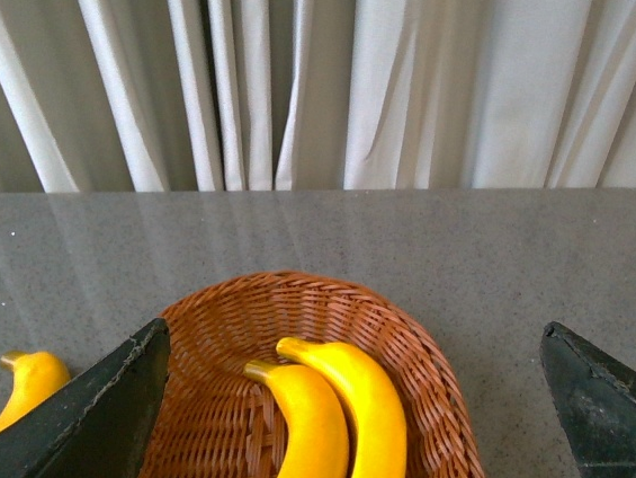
Prompt: If I add a logo on one half, which half keeps it off the part of the brown basket near (220,436), left or right?
Response: Right.

Prompt: Which side of centre would the brown basket near (220,436) appear on in a copy of this photo wrongly mirrored left-to-right twice, right or left?
Response: Left.

